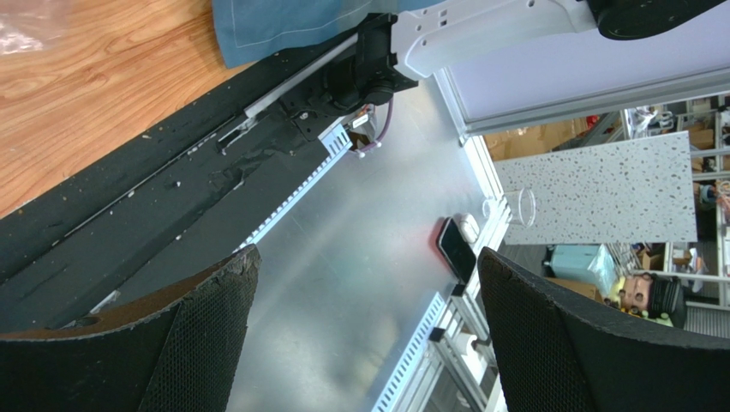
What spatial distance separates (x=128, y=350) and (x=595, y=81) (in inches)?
29.49

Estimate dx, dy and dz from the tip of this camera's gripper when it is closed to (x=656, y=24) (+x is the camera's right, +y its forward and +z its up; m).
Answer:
(0.226, 0.138, 0.164)

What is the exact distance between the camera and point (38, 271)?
305 millimetres

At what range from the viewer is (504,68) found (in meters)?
0.698

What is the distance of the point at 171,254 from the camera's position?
37.7 cm

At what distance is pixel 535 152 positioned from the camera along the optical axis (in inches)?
98.52

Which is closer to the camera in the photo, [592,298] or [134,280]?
[134,280]

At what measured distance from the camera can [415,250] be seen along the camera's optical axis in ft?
2.198

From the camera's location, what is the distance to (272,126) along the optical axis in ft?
1.528

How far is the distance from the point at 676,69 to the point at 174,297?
735 millimetres

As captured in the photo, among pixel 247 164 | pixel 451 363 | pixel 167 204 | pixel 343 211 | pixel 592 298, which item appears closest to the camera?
pixel 167 204

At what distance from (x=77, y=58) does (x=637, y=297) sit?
4.081m

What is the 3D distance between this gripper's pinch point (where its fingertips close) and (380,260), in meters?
0.458

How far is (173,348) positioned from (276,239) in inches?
15.29

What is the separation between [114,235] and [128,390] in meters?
0.336

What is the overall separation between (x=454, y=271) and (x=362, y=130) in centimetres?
35.5

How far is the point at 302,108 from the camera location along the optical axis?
1.609ft

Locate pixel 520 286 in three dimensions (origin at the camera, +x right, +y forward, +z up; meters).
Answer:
(0.044, 0.109, -0.023)

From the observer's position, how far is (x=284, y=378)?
466 millimetres

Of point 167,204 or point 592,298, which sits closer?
point 167,204

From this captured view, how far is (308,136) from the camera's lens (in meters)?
0.498

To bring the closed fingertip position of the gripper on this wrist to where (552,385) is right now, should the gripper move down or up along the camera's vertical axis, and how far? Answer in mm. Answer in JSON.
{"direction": "down", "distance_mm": 25}

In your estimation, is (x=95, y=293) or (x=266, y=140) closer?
(x=95, y=293)

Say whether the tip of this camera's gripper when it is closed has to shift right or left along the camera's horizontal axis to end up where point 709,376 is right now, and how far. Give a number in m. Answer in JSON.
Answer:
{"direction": "right", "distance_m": 0.047}

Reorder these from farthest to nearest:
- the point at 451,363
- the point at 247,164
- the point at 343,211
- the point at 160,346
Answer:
the point at 451,363, the point at 343,211, the point at 247,164, the point at 160,346

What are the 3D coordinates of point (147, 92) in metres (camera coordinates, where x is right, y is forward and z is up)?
(-0.225, 0.369, 0.118)

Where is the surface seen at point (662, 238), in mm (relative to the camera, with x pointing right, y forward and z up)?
(1688, 2117, -166)
